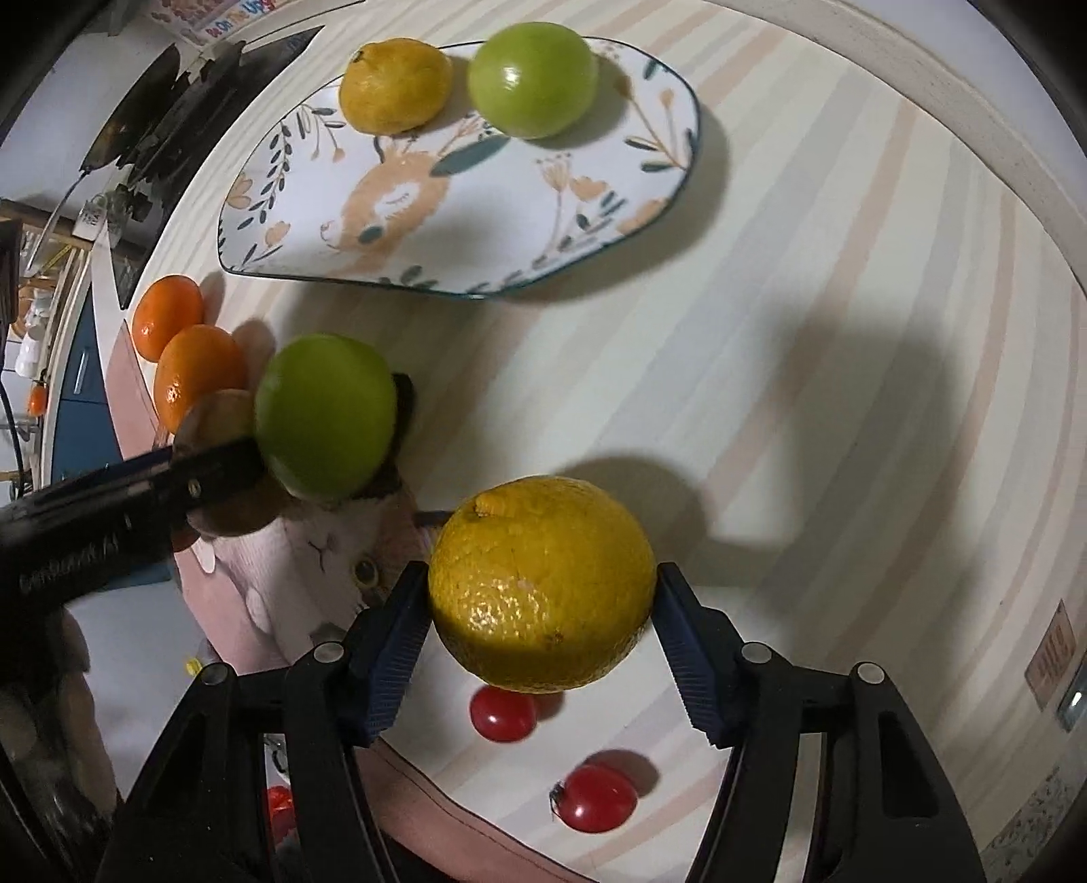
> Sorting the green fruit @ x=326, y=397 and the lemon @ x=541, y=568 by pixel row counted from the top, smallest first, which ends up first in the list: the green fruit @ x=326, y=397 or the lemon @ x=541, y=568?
the green fruit
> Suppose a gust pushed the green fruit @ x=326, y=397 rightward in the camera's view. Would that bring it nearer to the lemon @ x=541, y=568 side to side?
yes
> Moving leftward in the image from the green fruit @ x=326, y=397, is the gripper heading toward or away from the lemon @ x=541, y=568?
away from
